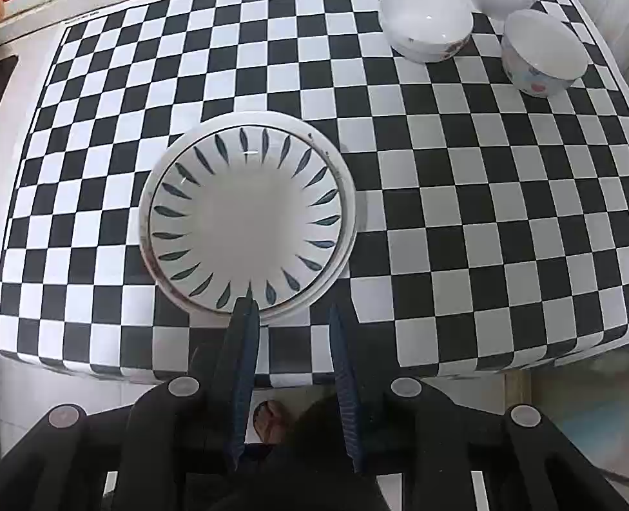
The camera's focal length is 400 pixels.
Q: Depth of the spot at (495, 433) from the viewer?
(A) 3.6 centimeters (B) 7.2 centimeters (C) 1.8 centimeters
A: (B) 7.2 centimeters
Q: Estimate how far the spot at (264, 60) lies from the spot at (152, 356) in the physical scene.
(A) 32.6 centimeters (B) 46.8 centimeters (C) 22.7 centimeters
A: (A) 32.6 centimeters
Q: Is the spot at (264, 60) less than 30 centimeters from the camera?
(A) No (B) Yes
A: (A) No
